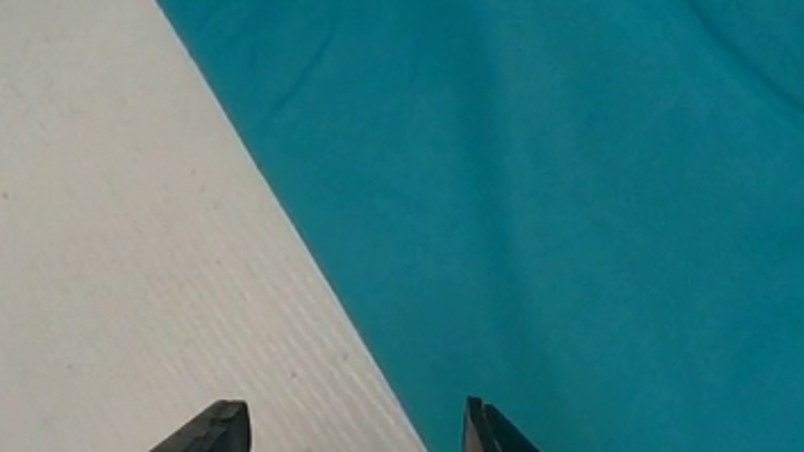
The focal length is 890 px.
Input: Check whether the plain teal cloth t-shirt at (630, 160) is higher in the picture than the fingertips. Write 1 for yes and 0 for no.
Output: 1
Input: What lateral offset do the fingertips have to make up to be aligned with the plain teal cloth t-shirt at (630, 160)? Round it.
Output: right 7 cm
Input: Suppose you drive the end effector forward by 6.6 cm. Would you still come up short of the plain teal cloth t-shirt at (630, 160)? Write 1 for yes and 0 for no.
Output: 1
